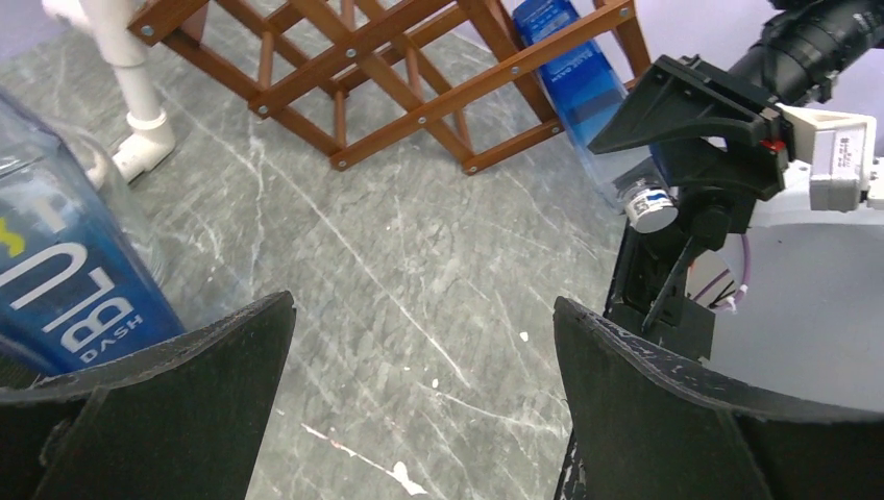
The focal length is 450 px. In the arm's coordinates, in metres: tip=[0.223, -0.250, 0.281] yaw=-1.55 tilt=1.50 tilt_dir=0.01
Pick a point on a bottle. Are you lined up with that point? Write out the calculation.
Bottle: at (87, 313)
Spot straight below the gripper: (363, 456)
Gap right in the picture ≈ -0.139 m
Gap up in the picture ≈ 0.018 m
Picture right, in the arm's axes = (cos(yaw), sin(yaw)) = (cos(-1.55), sin(-1.55)) = (0.021, -1.000)
Picture up, in the arm's axes = (-sin(yaw), cos(yaw)) = (1.000, 0.021)
Move = gap right × picture right + gap up × picture up = -0.139 × (0.021, -1.000) + 0.018 × (1.000, 0.021) = (0.015, 0.139) m
Goal = tip + move = (0.223, -0.250) + (0.015, 0.139) = (0.238, -0.111) m
Length of the move = √(0.015² + 0.139²) = 0.140 m
Lined up (within 0.02 m)? 0.140 ≥ 0.02, so no
